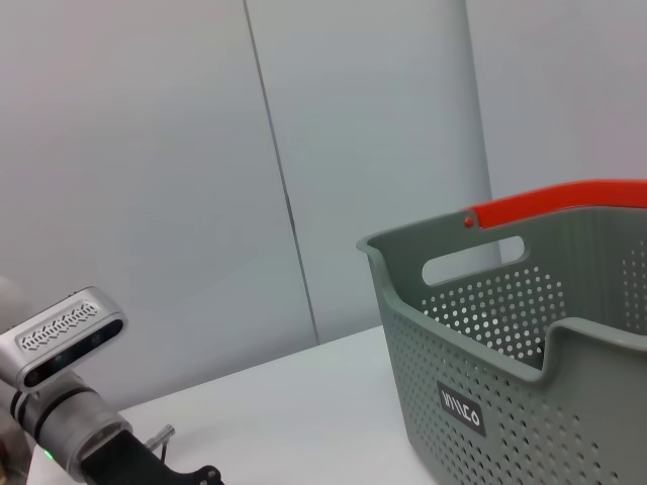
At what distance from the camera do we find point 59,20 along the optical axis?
728 millimetres

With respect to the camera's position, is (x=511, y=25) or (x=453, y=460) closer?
(x=453, y=460)

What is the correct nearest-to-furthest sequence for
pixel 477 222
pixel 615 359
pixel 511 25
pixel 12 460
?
pixel 615 359
pixel 477 222
pixel 511 25
pixel 12 460

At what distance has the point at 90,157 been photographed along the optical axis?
76.6cm

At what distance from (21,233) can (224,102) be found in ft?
0.982

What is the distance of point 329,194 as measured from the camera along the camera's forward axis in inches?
34.48

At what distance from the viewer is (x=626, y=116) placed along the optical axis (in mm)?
625

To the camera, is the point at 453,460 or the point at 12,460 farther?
the point at 12,460

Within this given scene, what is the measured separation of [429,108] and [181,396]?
1.738ft

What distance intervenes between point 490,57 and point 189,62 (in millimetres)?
398

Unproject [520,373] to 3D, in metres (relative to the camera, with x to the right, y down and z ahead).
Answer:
(0.096, 0.065, 0.312)

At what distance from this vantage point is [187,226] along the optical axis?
2.688 feet

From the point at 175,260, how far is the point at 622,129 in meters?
0.557

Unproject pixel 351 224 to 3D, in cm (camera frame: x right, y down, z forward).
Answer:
(3.1, -2.9, 89.5)

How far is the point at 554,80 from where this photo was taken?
2.373 feet

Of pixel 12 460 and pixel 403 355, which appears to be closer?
pixel 403 355

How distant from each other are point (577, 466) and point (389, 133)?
647 mm

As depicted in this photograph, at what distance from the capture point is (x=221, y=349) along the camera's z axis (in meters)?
0.863

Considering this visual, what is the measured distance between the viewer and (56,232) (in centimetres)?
76.7

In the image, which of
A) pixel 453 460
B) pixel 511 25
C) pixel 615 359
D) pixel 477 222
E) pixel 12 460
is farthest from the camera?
pixel 12 460

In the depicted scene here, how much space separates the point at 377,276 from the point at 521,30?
43.9cm

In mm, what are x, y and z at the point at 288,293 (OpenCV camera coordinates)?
(-60, 71, 882)

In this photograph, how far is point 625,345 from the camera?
0.241m
